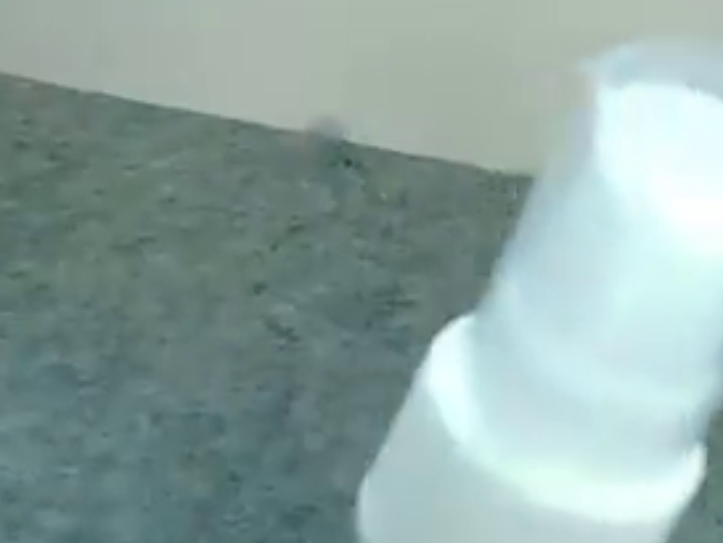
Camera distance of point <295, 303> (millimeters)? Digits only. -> 288
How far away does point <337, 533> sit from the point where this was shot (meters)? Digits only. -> 0.233
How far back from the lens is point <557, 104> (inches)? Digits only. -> 12.0
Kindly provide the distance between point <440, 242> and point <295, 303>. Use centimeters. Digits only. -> 4.1
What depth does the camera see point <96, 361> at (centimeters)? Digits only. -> 27.9
